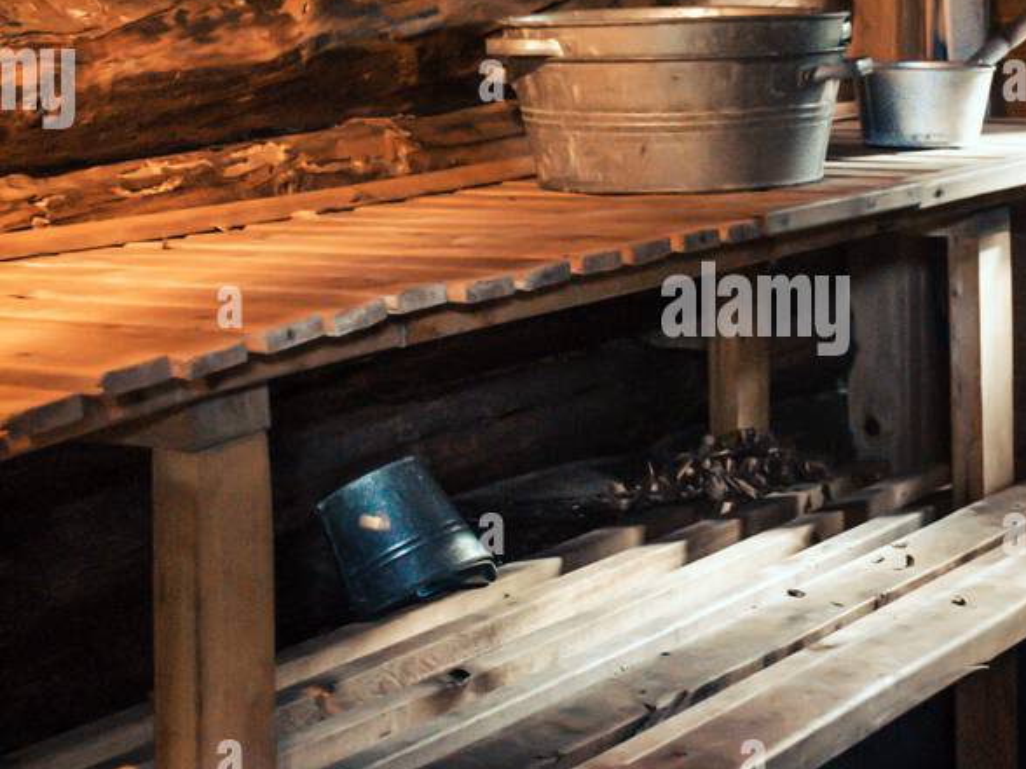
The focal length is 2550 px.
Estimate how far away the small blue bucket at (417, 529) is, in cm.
452.3
